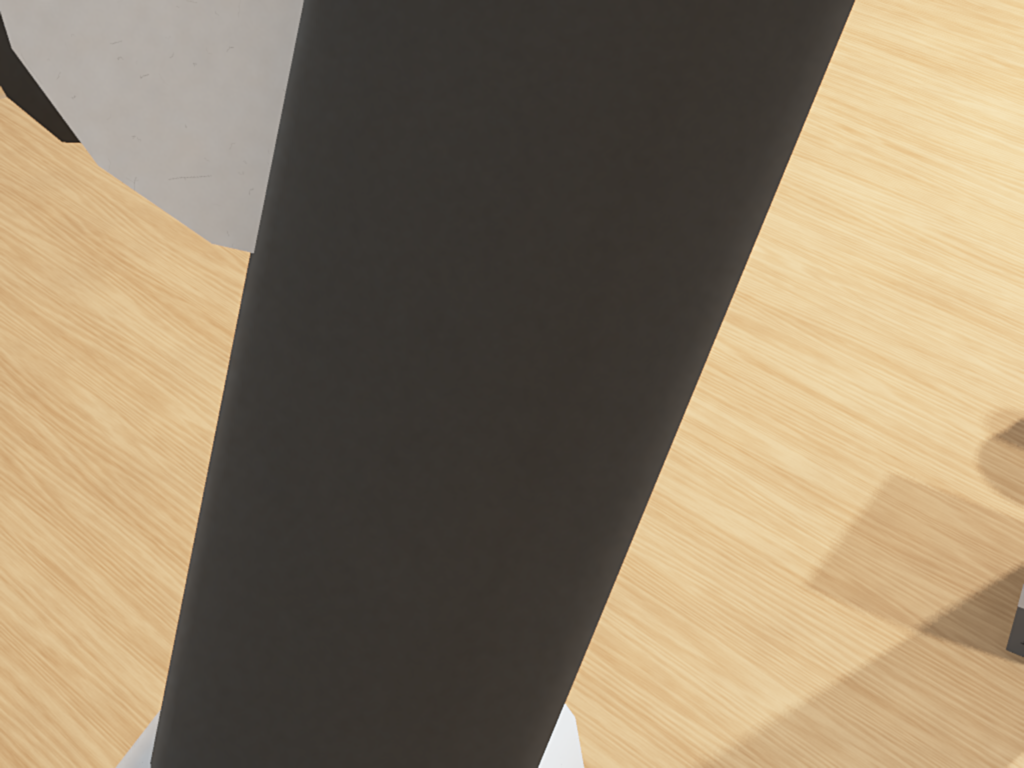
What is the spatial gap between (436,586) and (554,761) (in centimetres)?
13.2

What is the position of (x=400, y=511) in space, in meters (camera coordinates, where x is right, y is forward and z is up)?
(-0.017, 0.254, -0.020)

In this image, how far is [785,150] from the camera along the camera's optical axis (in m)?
0.236

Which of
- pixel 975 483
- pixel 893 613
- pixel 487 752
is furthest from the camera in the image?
pixel 975 483

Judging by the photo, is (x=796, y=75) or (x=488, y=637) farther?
(x=488, y=637)

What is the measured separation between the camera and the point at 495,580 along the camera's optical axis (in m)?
0.264

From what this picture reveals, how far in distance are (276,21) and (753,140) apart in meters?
0.074

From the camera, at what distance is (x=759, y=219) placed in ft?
0.799

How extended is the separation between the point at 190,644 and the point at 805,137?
88.1 centimetres

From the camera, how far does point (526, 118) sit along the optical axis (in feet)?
0.699

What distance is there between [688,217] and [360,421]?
59 millimetres

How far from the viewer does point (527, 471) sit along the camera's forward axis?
24.9cm

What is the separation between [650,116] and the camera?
21.3cm

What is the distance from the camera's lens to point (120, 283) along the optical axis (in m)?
0.907

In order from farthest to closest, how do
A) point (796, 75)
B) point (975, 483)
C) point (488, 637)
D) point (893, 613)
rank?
1. point (975, 483)
2. point (893, 613)
3. point (488, 637)
4. point (796, 75)

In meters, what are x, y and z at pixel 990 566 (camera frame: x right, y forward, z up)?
(0.212, 0.730, -0.081)

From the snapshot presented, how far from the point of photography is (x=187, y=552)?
28.05 inches

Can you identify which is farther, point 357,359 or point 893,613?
point 893,613

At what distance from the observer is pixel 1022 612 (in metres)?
0.669

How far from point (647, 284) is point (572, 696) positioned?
43.7 cm

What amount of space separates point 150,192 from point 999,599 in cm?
53.2

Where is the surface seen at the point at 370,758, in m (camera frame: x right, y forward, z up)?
(-0.025, 0.288, -0.066)

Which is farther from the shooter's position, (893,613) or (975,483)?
(975,483)
